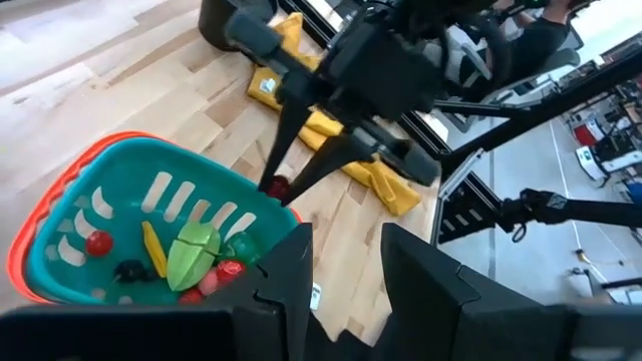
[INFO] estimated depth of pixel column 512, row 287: 261.4 centimeters
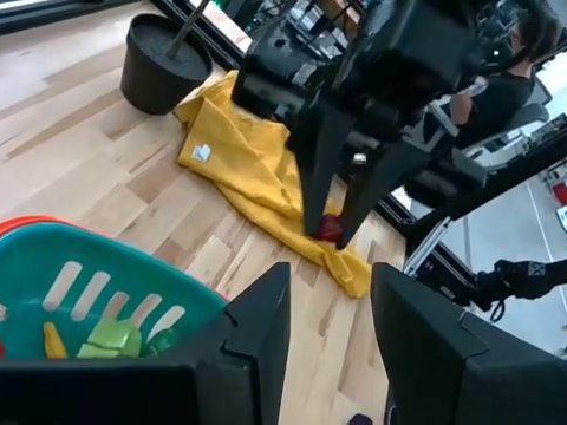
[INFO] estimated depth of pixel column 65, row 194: 44.4 centimeters
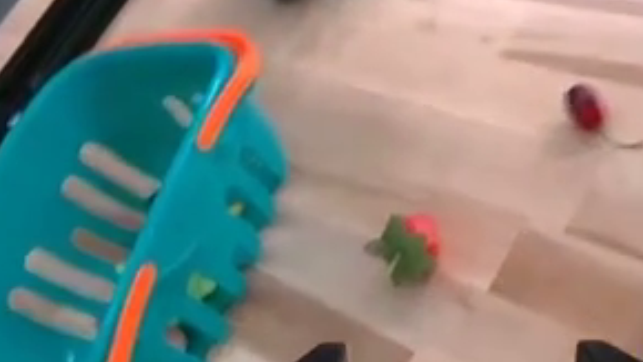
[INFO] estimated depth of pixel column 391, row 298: 38.6 centimeters
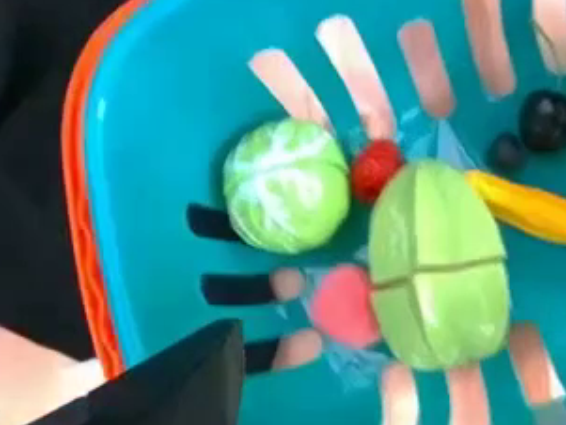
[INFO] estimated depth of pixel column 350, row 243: 25.3 centimeters
